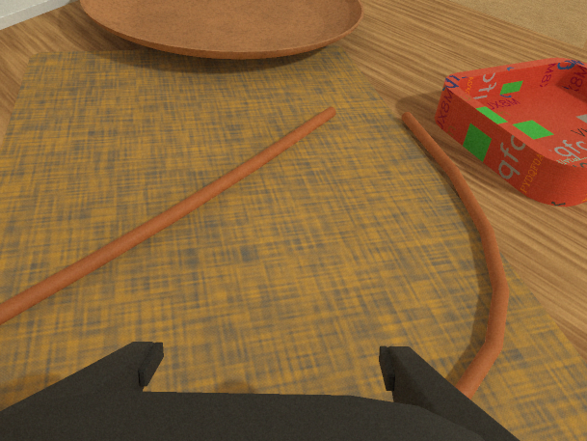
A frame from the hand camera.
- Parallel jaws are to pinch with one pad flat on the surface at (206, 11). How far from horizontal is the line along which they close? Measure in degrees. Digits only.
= 90
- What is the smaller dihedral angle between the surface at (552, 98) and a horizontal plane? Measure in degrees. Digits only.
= 0
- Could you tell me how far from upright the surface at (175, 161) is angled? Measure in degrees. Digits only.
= 90
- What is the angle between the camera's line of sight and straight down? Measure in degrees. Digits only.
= 49
